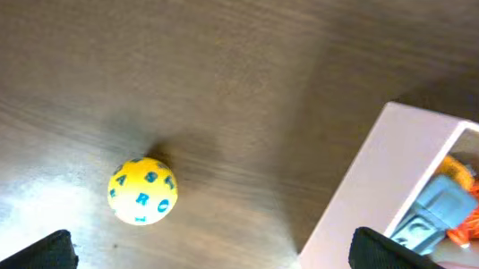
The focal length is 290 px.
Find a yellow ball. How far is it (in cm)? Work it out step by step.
Position in the image: (141, 189)
Opposite edges: (108, 191), (176, 191)
Span in the image = 176 − 108 = 68 px
Real span ≈ 6.3 cm
Distance from the camera = focal length × real span / span in the image = 290 × 6.3 / 68 = 26.9 cm
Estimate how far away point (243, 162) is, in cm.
30.3
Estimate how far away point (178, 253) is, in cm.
34.1
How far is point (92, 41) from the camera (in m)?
0.300
